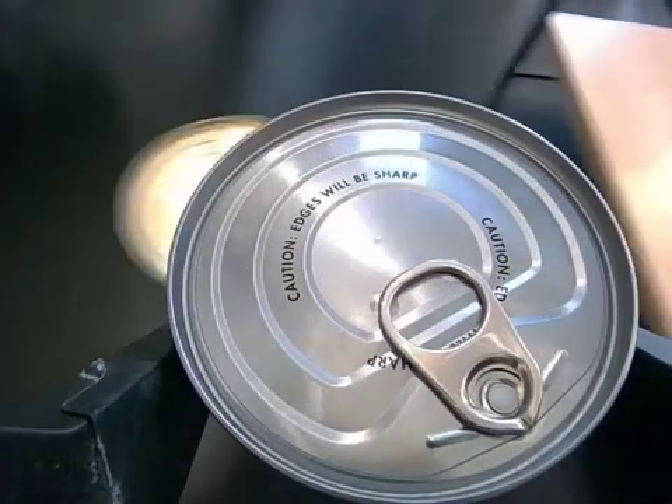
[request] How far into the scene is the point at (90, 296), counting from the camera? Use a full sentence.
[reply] The point at (90, 296) lies at roughly 22.5 cm from the camera.
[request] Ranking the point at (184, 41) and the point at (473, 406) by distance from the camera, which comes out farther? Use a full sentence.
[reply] Of the pair the point at (184, 41) and the point at (473, 406), the one farther out is the point at (184, 41).
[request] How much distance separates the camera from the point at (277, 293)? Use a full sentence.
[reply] The point at (277, 293) appears at a camera distance of 8.7 cm.
